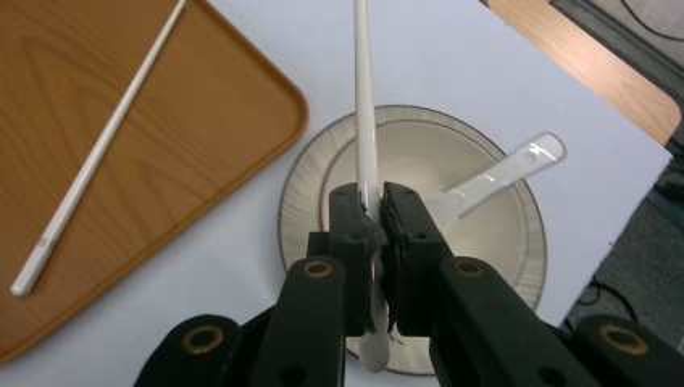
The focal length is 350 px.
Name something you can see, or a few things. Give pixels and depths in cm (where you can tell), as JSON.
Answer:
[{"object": "white spoon", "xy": [491, 176], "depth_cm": 20.1}, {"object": "white chopstick", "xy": [363, 97]}]

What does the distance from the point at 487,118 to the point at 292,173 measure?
0.613ft

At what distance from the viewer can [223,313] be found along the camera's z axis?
0.733 feet

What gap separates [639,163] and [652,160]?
15 millimetres

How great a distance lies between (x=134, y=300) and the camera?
0.218 metres

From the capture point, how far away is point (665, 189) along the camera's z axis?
111.0cm

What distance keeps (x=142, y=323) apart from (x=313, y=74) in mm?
222

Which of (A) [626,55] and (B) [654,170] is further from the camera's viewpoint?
(A) [626,55]

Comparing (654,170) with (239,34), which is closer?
(239,34)

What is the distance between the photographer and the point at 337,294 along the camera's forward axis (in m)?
0.064

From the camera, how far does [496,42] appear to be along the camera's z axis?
344 mm

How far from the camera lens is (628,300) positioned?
0.974 m

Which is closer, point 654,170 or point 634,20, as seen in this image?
point 654,170

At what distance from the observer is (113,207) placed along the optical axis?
23.2 centimetres

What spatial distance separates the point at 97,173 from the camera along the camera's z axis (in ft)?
0.780

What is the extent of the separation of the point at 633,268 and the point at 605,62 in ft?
2.990

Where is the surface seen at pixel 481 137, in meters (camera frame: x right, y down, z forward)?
(0.106, -0.041, 0.264)

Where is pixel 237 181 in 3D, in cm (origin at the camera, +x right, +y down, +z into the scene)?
(-7.4, -0.8, 25.0)
